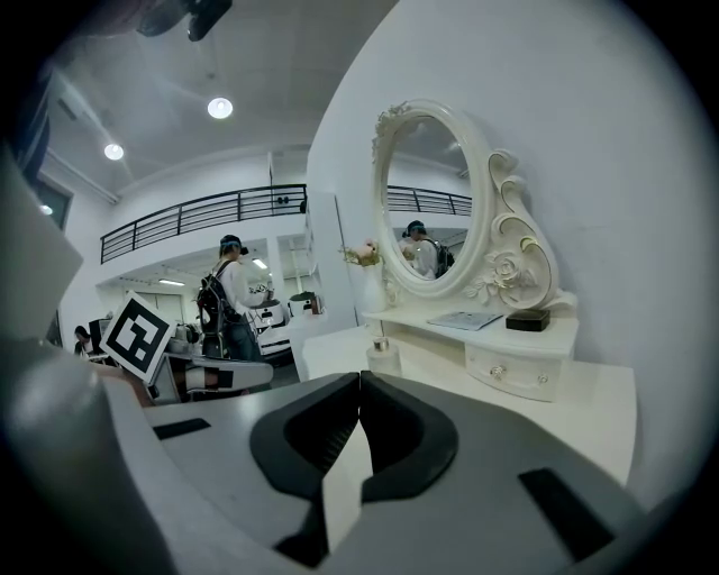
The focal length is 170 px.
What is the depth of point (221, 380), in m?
0.132
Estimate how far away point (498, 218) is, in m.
0.265
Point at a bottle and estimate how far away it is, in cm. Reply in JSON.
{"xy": [384, 353], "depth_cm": 31.1}
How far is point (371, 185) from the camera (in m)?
0.701
